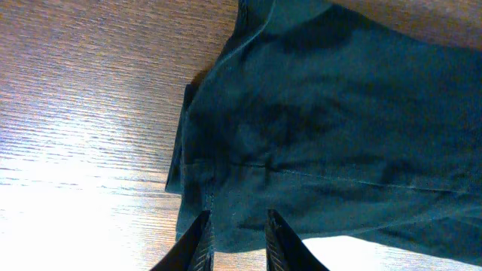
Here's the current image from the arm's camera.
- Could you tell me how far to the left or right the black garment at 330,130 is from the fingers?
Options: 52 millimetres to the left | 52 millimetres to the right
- 52 millimetres to the right
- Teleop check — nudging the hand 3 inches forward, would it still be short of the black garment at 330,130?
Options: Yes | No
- No
